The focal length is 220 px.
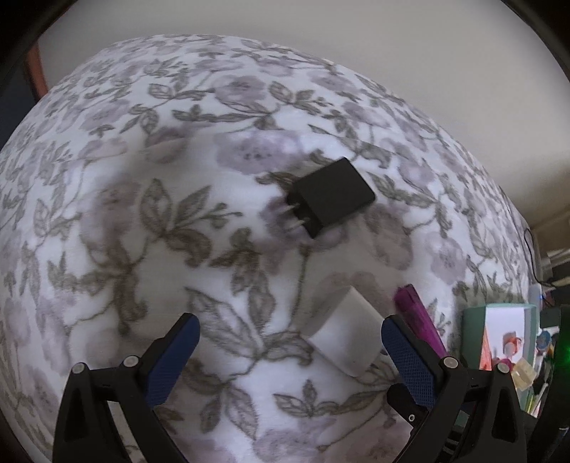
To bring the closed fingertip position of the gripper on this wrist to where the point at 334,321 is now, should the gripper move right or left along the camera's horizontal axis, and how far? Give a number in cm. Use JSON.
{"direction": "right", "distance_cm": 2.5}

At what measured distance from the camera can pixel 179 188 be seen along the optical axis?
0.142 metres

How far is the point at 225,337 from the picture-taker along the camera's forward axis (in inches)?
4.79

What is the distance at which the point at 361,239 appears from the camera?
16.4 centimetres

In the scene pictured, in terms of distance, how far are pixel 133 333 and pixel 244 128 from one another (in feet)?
0.614

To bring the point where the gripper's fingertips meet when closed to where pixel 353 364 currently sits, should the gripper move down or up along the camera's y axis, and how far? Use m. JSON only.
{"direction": "down", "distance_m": 0.030}

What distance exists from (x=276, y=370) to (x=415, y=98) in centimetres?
44.5

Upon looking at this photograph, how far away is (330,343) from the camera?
0.365ft

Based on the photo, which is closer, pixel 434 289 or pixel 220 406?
pixel 220 406

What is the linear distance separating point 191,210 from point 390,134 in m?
0.241

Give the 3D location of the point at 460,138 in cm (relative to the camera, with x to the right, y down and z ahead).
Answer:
(34.1, -22.4, 29.2)

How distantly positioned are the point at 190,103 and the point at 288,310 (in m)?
0.217

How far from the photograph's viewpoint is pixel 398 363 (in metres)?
0.086

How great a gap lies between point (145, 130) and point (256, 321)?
196 mm

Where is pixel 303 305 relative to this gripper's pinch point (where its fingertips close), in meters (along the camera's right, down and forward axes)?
(0.010, 0.000, 0.009)

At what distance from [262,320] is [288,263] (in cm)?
4.1

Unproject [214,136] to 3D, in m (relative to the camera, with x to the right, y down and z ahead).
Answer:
(-0.058, -0.091, 0.150)

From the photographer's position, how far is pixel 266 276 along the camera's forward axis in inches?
5.48

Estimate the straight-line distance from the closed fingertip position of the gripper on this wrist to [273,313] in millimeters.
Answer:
11

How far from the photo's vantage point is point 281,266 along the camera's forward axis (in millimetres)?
143

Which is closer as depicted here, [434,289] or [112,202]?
[112,202]

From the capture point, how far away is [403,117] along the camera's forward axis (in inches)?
9.85

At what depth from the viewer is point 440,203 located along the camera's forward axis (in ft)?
0.664

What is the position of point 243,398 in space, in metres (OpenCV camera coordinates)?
(-0.028, 0.092, 0.112)

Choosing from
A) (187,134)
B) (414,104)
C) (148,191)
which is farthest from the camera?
(414,104)

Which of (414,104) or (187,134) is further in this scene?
(414,104)

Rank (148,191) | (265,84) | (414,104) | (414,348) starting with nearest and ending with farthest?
(414,348) → (148,191) → (265,84) → (414,104)
